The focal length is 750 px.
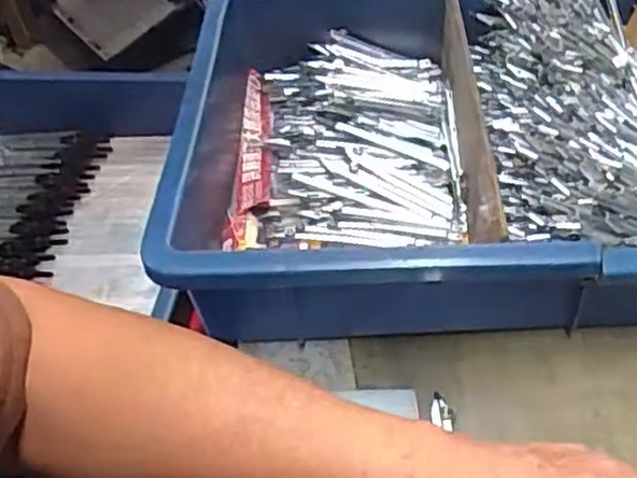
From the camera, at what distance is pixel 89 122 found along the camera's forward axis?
0.800 metres

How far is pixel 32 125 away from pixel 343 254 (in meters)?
0.549

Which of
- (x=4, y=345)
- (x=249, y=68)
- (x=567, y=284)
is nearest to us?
(x=4, y=345)

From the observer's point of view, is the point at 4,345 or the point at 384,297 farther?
the point at 384,297

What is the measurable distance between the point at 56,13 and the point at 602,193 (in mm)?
1633

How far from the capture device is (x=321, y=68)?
544mm

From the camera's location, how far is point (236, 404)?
29.9 centimetres

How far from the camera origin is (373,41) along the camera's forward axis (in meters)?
0.564

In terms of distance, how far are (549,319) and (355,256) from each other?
4.73 inches

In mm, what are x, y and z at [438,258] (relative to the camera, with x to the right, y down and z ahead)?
(58, 10, 351)

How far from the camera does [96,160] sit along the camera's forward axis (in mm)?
788

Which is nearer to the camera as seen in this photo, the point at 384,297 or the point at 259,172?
the point at 384,297

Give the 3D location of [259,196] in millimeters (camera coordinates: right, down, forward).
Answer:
(-35, -27, 489)

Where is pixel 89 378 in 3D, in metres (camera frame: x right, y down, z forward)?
(-0.084, 0.053, 0.294)

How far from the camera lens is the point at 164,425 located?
11.55 inches

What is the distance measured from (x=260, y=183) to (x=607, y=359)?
0.802 feet

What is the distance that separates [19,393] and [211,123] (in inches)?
10.86

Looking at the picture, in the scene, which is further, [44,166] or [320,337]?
[44,166]

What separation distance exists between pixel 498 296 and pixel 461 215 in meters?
0.106

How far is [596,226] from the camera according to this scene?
365 mm

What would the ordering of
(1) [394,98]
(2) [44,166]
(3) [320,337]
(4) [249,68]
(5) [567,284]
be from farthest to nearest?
(2) [44,166]
(4) [249,68]
(1) [394,98]
(3) [320,337]
(5) [567,284]

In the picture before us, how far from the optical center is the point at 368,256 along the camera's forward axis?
356 mm

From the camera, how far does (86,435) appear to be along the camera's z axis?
304 millimetres
